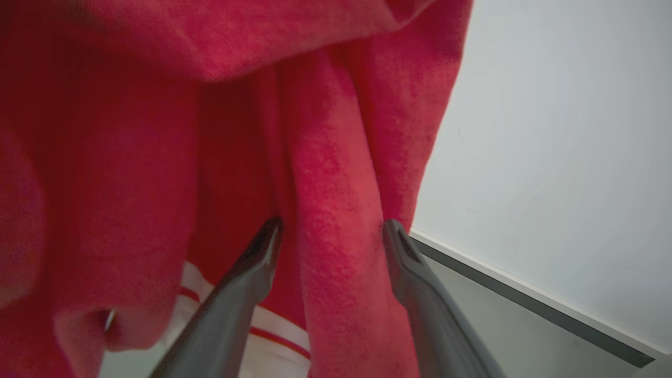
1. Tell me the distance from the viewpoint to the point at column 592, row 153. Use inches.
About 16.0 inches
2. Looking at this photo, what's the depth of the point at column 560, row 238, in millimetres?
About 491 millimetres
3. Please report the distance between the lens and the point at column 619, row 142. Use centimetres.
About 38.0 centimetres
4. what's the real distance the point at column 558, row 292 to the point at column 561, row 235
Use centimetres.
About 14.5 centimetres
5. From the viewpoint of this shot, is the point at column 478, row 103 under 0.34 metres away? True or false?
False
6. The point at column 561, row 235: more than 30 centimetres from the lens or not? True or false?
True
